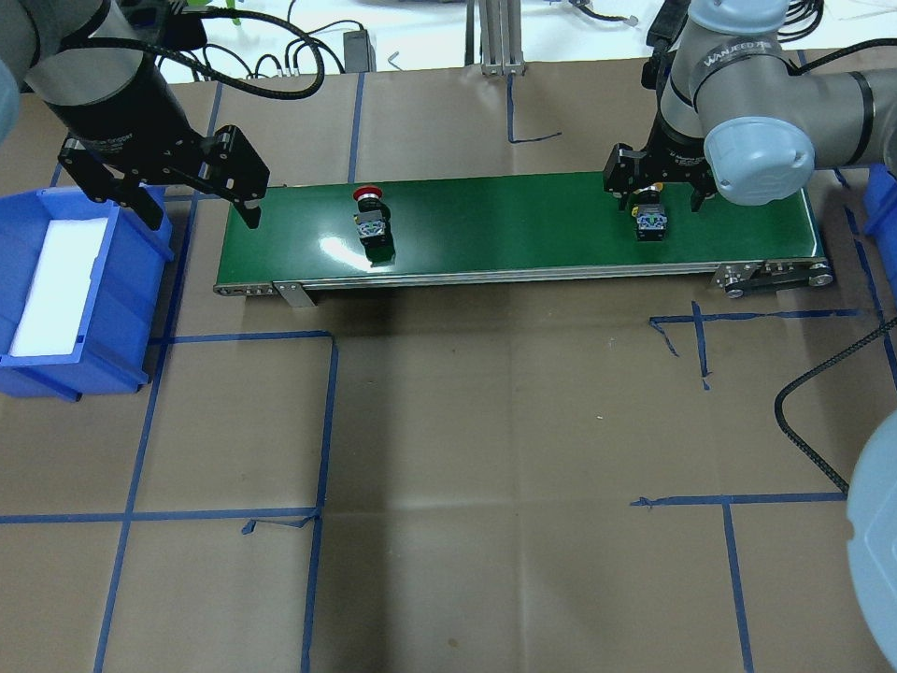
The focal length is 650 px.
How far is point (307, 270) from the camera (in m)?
0.863
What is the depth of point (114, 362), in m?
0.815
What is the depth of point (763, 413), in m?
0.812
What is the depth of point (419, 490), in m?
0.800
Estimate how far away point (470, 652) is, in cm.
72.2
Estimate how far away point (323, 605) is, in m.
0.749
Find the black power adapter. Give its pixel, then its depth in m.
(360, 55), 1.209 m
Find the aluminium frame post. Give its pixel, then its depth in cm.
(501, 28), 98.7 cm
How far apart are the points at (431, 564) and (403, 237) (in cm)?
41.6
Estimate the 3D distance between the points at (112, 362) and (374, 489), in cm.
36.3
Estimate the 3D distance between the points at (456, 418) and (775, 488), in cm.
39.5
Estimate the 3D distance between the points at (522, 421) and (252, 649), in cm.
40.6
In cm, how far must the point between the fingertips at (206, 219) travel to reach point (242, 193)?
7.4
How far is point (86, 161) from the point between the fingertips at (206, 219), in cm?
10.3
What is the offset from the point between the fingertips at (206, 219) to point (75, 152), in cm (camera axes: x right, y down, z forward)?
-6.2, -3.6, -8.8
